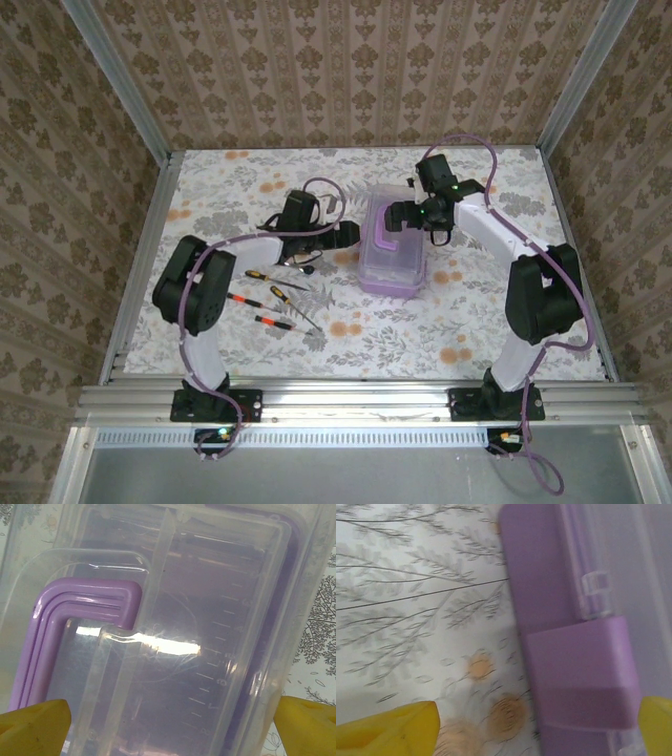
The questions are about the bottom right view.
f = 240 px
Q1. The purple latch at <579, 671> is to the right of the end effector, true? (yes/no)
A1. yes

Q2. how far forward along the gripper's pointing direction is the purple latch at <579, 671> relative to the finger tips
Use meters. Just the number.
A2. 0.021

